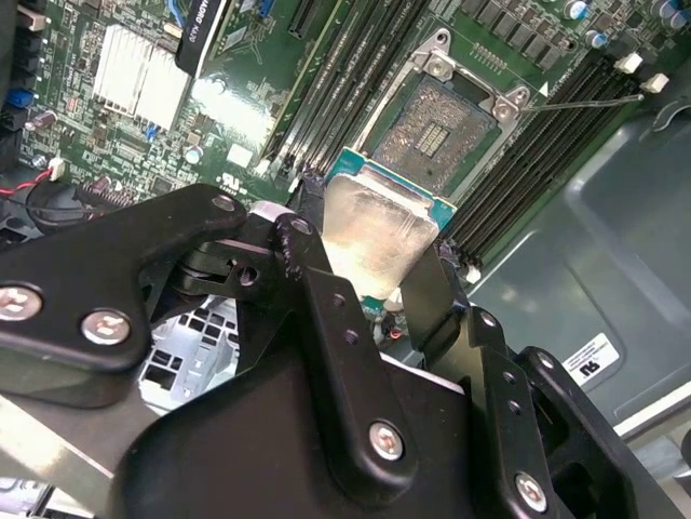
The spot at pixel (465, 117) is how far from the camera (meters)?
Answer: The spot at pixel (465, 117) appears at a camera distance of 0.24 meters.
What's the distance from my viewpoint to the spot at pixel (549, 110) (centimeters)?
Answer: The z-distance from the camera to the spot at pixel (549, 110) is 24 centimeters.
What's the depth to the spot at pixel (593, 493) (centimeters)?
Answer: Measured from the camera, the spot at pixel (593, 493) is 9 centimeters away.
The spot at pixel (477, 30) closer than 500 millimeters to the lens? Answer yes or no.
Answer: yes
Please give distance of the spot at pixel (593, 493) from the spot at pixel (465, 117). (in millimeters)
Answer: In the real scene, the spot at pixel (593, 493) and the spot at pixel (465, 117) are separated by 204 millimeters, point to point.
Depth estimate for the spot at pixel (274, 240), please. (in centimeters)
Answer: The spot at pixel (274, 240) lies at roughly 11 centimeters from the camera.
